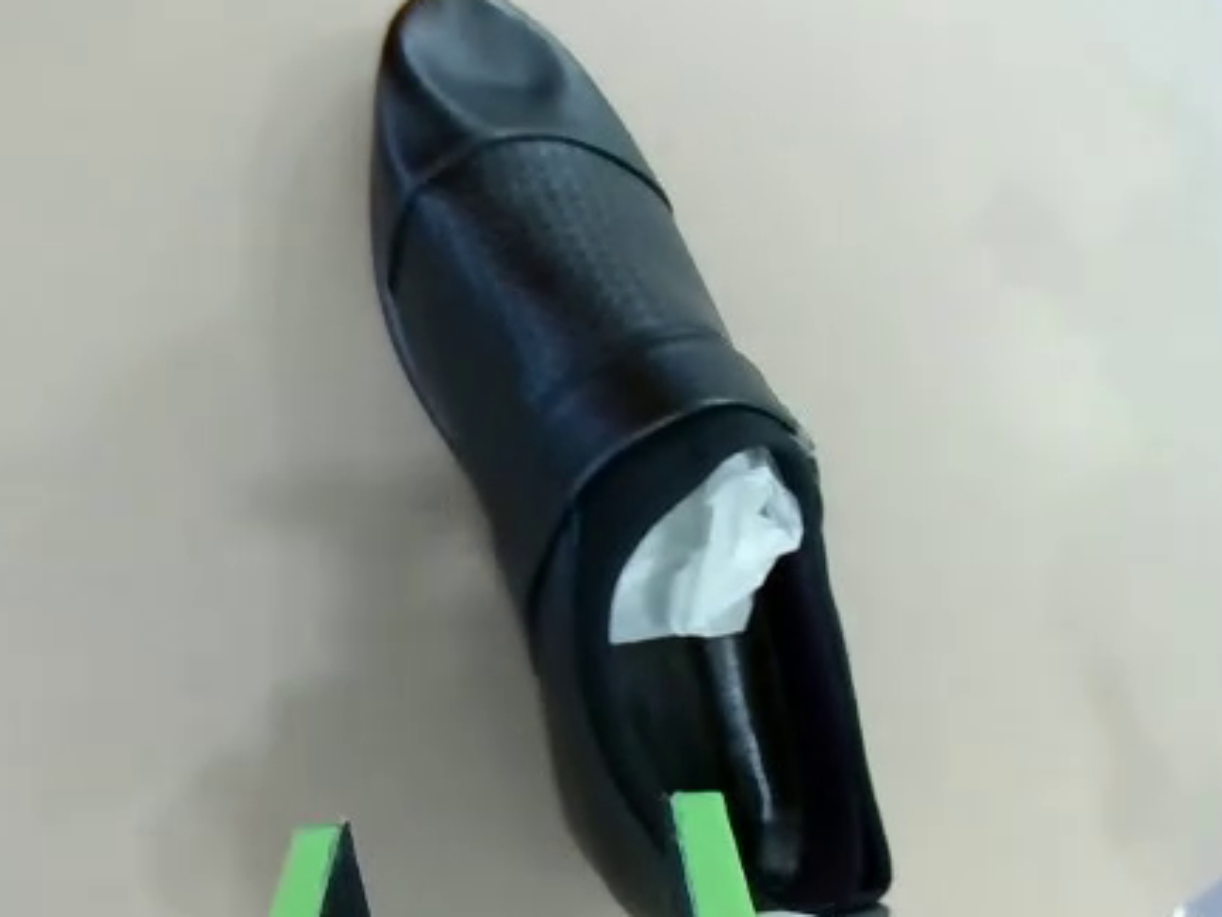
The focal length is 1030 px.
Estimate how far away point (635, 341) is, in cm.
21.9
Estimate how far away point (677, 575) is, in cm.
21.2
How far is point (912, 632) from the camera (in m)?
0.323
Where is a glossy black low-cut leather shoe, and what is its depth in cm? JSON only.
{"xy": [586, 386], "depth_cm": 21.7}
